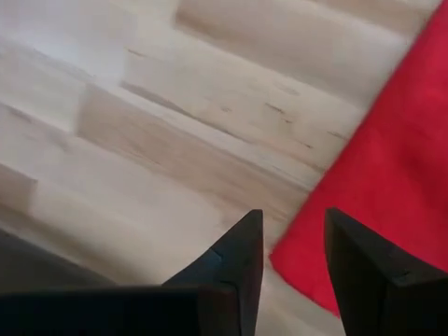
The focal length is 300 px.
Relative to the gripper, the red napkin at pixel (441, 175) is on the right.
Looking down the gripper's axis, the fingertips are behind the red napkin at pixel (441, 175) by 0.06 metres.
